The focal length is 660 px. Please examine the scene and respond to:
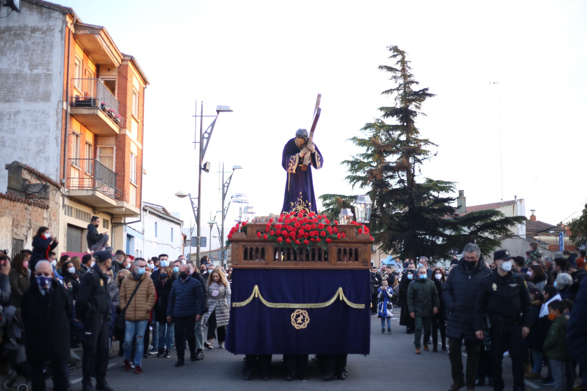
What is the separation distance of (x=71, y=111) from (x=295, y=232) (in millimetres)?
18223

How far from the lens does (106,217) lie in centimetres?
3084

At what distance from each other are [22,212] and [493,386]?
14668 mm

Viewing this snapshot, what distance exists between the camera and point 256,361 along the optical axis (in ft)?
34.7

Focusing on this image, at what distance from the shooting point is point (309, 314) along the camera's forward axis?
34.0 feet

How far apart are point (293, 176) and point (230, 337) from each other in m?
2.97

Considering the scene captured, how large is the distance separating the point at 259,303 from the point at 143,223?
3387 centimetres

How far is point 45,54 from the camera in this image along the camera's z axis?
82.2 feet

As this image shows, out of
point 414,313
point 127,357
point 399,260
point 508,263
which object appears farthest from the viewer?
point 399,260

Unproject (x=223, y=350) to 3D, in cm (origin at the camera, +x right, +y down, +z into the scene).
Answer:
(-158, 352, 1494)

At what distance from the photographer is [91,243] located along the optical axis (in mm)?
17234

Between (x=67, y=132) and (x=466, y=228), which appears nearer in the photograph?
(x=67, y=132)

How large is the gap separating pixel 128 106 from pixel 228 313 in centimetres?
1785

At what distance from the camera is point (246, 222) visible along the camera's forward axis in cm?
1063

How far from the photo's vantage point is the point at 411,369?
11766mm

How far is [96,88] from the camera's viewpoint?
90.1 ft

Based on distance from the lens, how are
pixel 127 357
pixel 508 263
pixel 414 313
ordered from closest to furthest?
1. pixel 508 263
2. pixel 127 357
3. pixel 414 313

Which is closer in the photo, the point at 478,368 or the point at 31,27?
the point at 478,368

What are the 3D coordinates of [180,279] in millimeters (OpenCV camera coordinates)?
(-2180, 1625, 12672)

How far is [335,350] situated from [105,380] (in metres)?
3.78

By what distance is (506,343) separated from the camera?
29.7 ft

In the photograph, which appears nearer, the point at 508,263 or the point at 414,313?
the point at 508,263

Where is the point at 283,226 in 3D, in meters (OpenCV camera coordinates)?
(-0.16, 0.49, 10.30)
